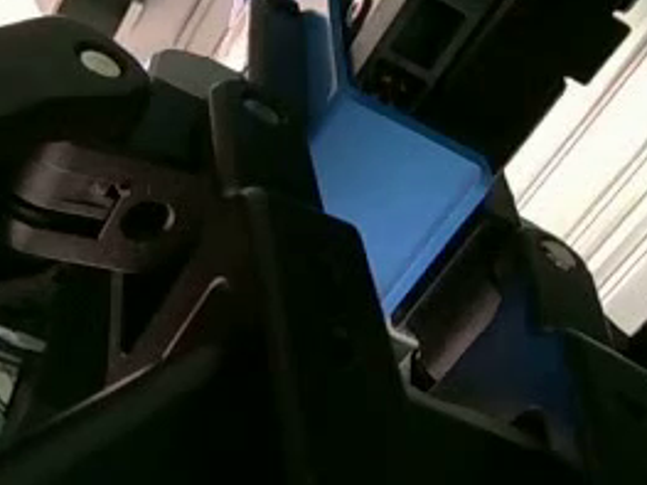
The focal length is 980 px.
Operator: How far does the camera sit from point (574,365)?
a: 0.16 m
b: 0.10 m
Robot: b
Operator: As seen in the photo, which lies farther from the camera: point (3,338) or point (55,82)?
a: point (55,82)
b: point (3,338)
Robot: b
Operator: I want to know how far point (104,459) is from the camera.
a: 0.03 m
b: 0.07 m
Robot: b
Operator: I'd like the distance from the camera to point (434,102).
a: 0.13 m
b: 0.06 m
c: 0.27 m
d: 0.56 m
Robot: a
